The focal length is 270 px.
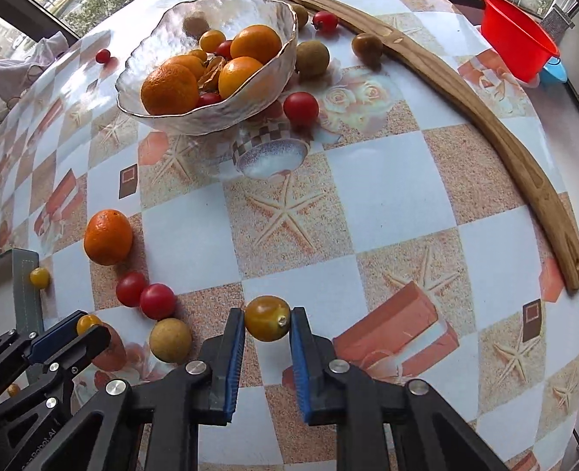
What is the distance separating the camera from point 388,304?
0.13 metres

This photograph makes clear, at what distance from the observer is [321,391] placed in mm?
67

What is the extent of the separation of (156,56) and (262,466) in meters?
0.31

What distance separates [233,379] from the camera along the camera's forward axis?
0.07 m

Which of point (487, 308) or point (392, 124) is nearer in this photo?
point (487, 308)

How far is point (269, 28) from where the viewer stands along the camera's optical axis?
13.8cm

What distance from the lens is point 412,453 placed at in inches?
1.70

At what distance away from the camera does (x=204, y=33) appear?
16.9cm

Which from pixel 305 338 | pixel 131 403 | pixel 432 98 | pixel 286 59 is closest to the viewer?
pixel 131 403

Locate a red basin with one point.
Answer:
[516,43]

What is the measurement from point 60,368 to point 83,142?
216mm

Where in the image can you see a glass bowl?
[272,84]

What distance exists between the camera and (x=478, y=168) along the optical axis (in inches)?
5.33

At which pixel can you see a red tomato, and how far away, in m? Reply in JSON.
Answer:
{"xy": [300, 107], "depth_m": 0.142}

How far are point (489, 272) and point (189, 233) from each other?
7.39 inches

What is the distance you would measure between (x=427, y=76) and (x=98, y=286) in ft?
0.94

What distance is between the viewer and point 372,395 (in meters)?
0.06

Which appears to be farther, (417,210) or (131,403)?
(417,210)

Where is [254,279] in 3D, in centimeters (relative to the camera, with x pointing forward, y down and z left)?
(14.8, 2.5, 1.9)

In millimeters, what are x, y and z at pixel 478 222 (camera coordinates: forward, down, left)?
(131, -10, -115)

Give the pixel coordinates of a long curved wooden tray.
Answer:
[488, 127]
